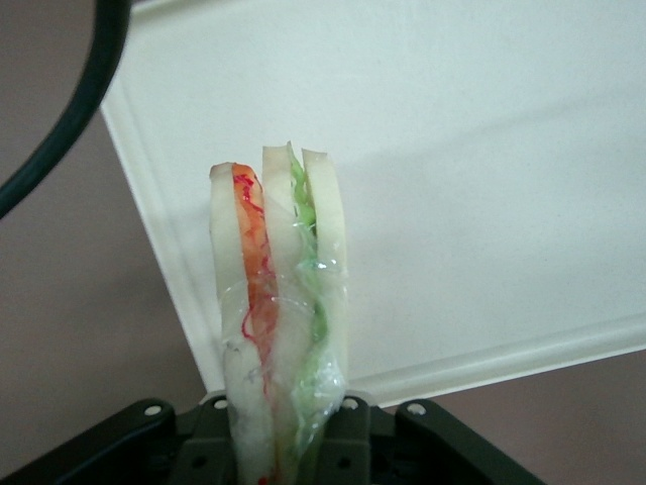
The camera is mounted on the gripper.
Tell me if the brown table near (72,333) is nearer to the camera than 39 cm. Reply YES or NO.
YES

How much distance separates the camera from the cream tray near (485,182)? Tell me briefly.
About 23 cm from the camera.

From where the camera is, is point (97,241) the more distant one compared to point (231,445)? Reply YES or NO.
YES

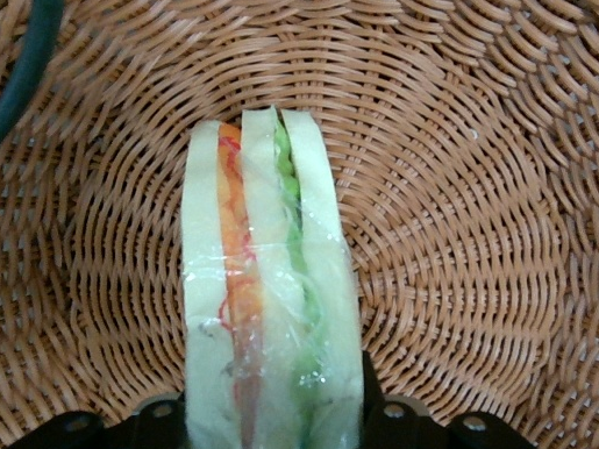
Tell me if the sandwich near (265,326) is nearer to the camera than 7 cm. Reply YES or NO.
NO

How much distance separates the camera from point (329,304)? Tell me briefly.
About 12 cm from the camera.

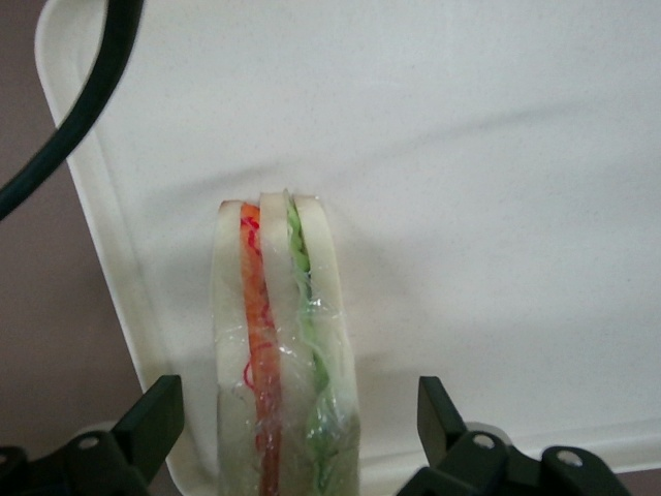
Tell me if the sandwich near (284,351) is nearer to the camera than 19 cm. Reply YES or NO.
YES

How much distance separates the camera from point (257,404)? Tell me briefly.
About 13 cm from the camera.

